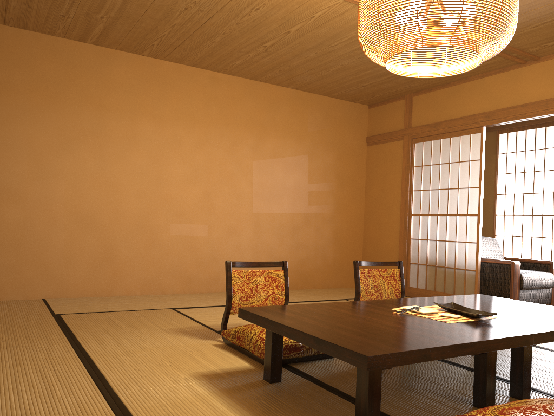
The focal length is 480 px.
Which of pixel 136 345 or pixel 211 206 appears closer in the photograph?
pixel 136 345

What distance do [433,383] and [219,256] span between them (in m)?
3.33

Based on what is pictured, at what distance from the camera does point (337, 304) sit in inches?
109

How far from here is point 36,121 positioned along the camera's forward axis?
4499 millimetres

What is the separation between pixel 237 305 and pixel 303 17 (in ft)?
7.80

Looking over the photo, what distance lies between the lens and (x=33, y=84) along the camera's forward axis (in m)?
4.48

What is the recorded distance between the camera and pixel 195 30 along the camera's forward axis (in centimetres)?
429

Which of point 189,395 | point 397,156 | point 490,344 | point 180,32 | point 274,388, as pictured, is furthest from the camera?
point 397,156

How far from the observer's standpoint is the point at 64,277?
4.64m

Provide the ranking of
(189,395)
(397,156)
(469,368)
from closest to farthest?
(189,395) → (469,368) → (397,156)

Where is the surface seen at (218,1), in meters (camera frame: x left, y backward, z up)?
(0.45, -3.70, 1.67)

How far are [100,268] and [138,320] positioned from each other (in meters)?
1.29

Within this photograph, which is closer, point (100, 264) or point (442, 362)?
point (442, 362)

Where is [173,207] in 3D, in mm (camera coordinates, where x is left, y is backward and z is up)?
(1116, -5196, 107)

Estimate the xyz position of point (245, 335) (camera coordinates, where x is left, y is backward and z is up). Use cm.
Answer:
(19, -288, -71)

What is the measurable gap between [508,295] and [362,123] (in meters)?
2.88

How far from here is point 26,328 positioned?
3.33 m

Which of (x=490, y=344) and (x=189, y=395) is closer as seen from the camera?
(x=490, y=344)

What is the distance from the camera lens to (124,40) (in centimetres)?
461

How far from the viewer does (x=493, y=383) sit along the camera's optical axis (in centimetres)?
219

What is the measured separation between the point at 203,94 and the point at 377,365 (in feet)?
14.1

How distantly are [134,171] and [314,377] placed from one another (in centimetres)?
324

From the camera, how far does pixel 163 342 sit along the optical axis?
3.13m
